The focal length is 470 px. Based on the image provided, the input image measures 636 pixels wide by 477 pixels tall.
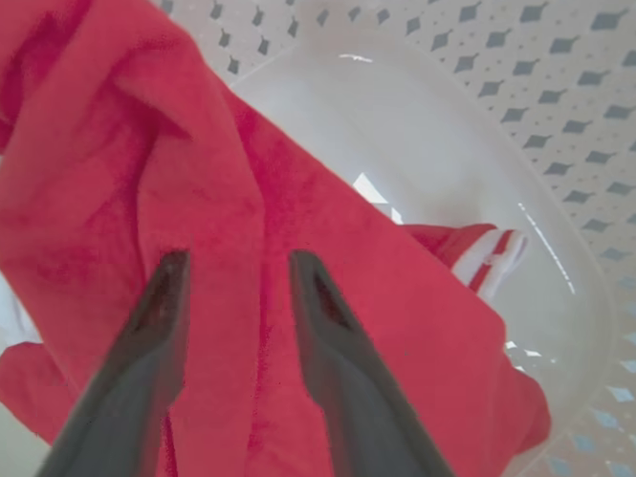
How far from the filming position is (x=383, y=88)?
19.1cm

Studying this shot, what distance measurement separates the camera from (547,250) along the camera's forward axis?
190 mm

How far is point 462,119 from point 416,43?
33 mm

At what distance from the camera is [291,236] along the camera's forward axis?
0.462 ft

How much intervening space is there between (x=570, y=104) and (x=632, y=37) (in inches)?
1.11

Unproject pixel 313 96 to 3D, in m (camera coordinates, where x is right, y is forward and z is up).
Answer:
(-0.002, 0.198, 0.060)

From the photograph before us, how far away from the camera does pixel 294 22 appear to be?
17.5 centimetres

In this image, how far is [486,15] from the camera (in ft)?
0.455

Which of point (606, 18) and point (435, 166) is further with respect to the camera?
point (435, 166)

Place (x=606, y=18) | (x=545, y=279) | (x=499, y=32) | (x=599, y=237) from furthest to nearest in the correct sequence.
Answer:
1. (x=545, y=279)
2. (x=599, y=237)
3. (x=499, y=32)
4. (x=606, y=18)

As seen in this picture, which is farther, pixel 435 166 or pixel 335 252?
pixel 435 166

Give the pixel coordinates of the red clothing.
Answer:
(98, 153)

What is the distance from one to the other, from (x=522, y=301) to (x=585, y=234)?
0.148ft

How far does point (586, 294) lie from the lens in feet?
0.595

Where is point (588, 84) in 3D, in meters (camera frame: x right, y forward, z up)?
(0.071, 0.132, 0.041)

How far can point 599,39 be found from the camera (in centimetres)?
12.0

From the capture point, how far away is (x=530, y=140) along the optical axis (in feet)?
0.534

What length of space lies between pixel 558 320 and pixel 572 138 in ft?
0.257
